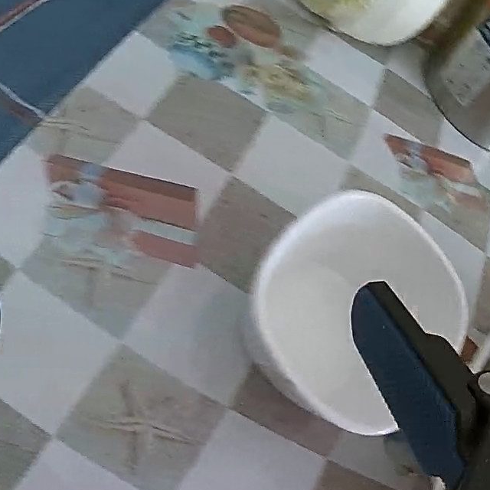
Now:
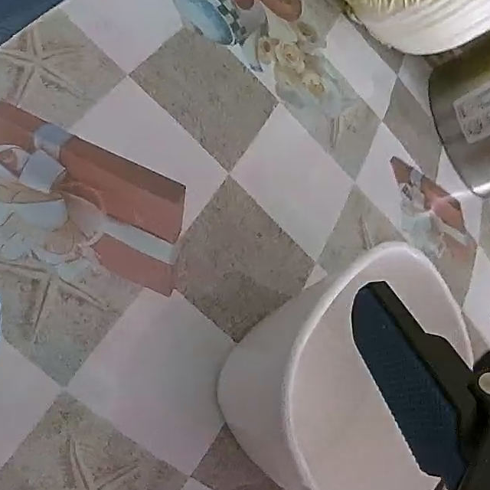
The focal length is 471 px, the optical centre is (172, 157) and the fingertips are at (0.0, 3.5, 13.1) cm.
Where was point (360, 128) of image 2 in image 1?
[349, 117]
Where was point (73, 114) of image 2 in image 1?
[106, 153]
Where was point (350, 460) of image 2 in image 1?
[371, 397]
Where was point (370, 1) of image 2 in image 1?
[335, 12]
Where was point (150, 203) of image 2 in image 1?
[171, 204]
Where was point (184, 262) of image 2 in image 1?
[203, 243]
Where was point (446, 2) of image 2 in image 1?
out of view
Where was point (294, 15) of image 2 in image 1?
[275, 42]
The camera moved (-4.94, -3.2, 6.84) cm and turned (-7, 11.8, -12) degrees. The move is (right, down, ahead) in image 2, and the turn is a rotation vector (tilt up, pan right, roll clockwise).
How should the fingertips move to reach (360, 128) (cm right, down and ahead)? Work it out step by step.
Match in image 1: (349, 117)
Lens distortion: large, but it has little effect on this depth
Without the rotation = (349, 117) rotated by (7, -11.8, 12) degrees = (257, 89)
Parallax in x = 257 − 360 = -103 px
Pixels from centre = 257 − 172 = 85 px
Depth = (focal length × move right − pixels from centre × move ahead) ÷ parallax = (471 × (-4.94) − 85 × 6.84) ÷ (-103) = (-2326.74 − 581.4) ÷ (-103) = -2908.14 ÷ (-103) = 28.2 cm
Right of the camera ≈ 12.0 cm
Down from the camera ≈ -1.9 cm
From the fingertips = (right, down, depth) − fingertips = (12.0, -1.9, 28.2) − (0.0, 3.5, 13.1) = (12.0, -5.4, 15.1) cm
Between the fingers? no
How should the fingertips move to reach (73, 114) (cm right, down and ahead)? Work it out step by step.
Match in image 1: (106, 153)
Lens distortion: small
Without the rotation = (106, 153) rotated by (7, -11.8, 12) degrees = (11, 68)
Parallax in x = 11 − 73 = -62 px
Pixels from centre = 11 − 172 = -161 px
Depth = (focal length × move right − pixels from centre × move ahead) ÷ parallax = (471 × (-4.94) − (-161) × 6.84) ÷ (-62) = (-2326.74 − (-1101.24)) ÷ (-62) = -1225.5 ÷ (-62) = 19.8 cm
Right of the camera = (x − centre x) × depth ÷ focal length = (73 − 172) × 19.8 ÷ 471 = -4.2 cm
Down from the camera = (y − centre y) × depth ÷ focal length = (114 − 157) × 19.8 ÷ 471 = -1.8 cm
From the fingertips = (right, down, depth) − fingertips = (-4.2, -1.8, 19.8) − (0.0, 3.5, 13.1) = (-4.2, -5.3, 6.7) cm
Between the fingers? no
